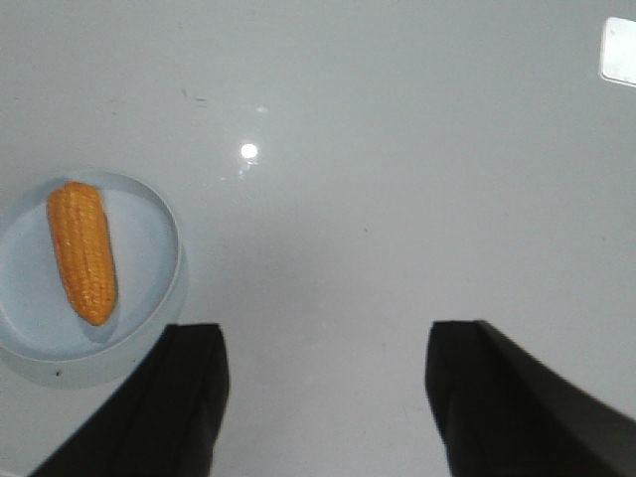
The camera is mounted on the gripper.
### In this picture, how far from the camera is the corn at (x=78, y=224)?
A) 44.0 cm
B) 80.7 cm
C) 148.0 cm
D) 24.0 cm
A

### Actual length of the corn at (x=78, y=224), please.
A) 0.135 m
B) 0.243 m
A

